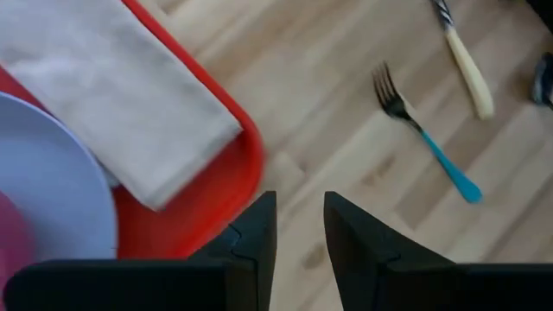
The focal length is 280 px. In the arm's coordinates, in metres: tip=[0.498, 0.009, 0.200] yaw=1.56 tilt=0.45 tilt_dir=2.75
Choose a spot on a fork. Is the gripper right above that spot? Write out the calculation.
Fork: pixel (448, 166)
Spot straight below the gripper: (256, 188)
Error right in the picture ~ 0.227 m
Error up in the picture ~ 0.024 m
Picture right, in the arm's axes = (cos(yaw), sin(yaw)) = (cos(1.56), sin(1.56)) = (0.011, 1.000)
Picture up, in the arm's axes = (-sin(yaw), cos(yaw)) = (-1.000, 0.011)
Move = error right * picture right + error up * picture up = 0.227 * (0.011, 1.000) + 0.024 * (-1.000, 0.011) = (-0.022, 0.227) m
Goal = tip + move = (0.498, 0.009) + (-0.022, 0.227) = (0.476, 0.236) m
Length of the move = sqrt((-0.022)**2 + 0.227**2) = 0.228 m
Lined up (within 0.02 m)? 0.228 >= 0.02, so no
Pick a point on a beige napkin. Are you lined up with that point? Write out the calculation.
Beige napkin: pixel (121, 103)
Spot straight below the gripper: (256, 188)
Error right in the picture ~ -0.132 m
Error up in the picture ~ 0.083 m
Picture right, in the arm's axes = (cos(yaw), sin(yaw)) = (cos(1.56), sin(1.56)) = (0.011, 1.000)
Picture up, in the arm's axes = (-sin(yaw), cos(yaw)) = (-1.000, 0.011)
Move = error right * picture right + error up * picture up = -0.132 * (0.011, 1.000) + 0.083 * (-1.000, 0.011) = (-0.084, -0.131) m
Goal = tip + move = (0.498, 0.009) + (-0.084, -0.131) = (0.414, -0.122) m
Length of the move = sqrt((-0.084)**2 + (-0.131)**2) = 0.156 m
Lined up (within 0.02 m)? 0.156 >= 0.02, so no
